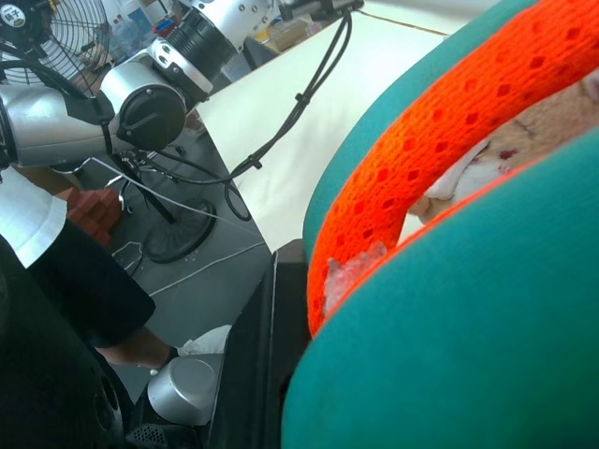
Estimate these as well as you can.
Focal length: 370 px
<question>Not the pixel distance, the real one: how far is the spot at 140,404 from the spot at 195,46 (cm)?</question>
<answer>37.6</answer>
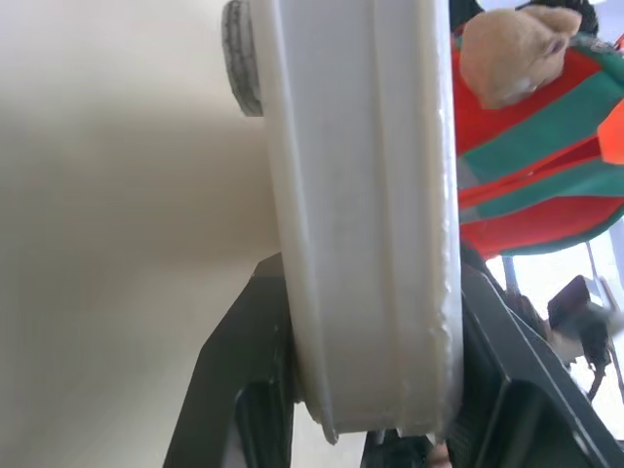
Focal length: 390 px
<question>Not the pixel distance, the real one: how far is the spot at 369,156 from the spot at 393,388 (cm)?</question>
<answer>3.7</answer>
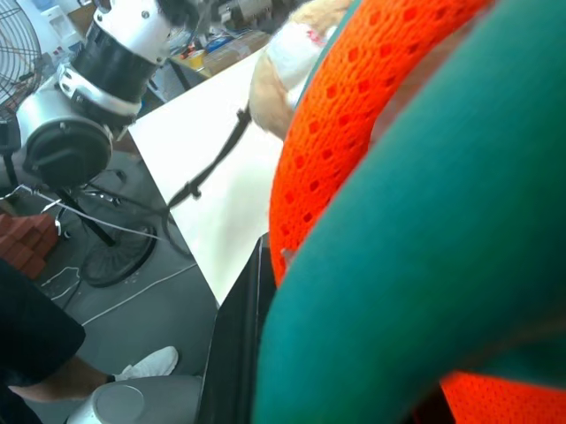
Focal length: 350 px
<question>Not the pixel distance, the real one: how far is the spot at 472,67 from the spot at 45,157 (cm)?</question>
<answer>29.4</answer>
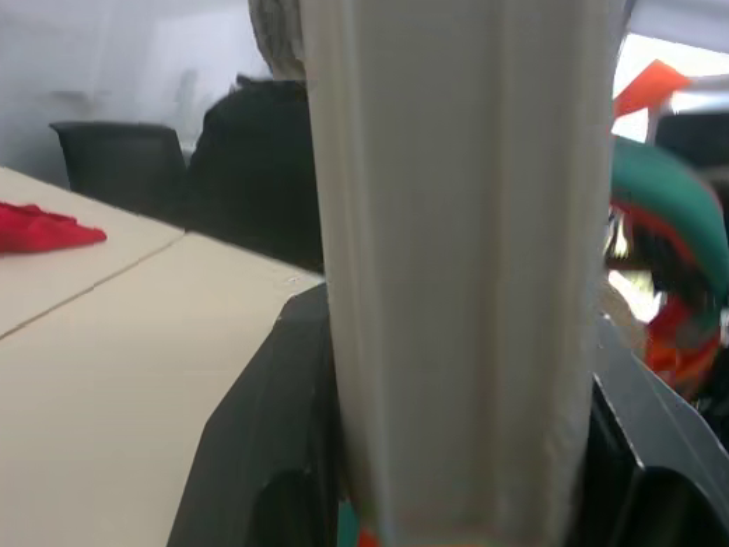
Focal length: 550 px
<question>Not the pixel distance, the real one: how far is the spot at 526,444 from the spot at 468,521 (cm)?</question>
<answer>1.2</answer>
